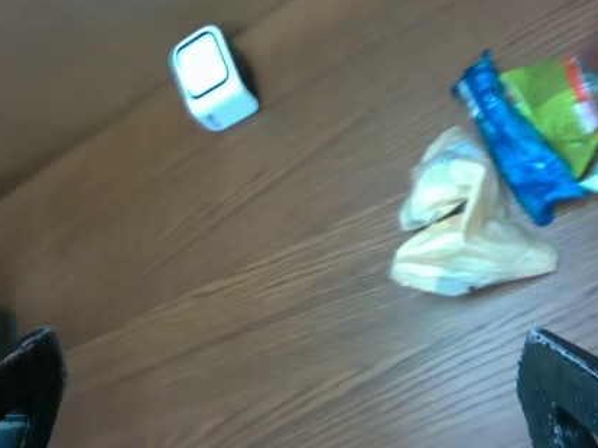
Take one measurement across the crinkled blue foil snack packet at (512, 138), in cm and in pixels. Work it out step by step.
Real span ≈ 16.8 cm
Edges: (466, 69), (555, 202)
Span in pixels = √((555 - 466)² + (202 - 69)²) = 160 px
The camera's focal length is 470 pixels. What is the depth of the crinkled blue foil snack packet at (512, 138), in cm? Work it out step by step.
Distance = focal length × real span / span in pixels = 470 × 16.8 / 160 = 49.4 cm
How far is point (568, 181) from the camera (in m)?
0.435
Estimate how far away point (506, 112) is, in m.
0.473
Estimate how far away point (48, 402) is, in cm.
9.1
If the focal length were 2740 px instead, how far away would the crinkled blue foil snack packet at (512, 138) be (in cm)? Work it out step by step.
Distance = focal length × real span / span in pixels = 2740 × 16.8 / 160 = 287.7 cm
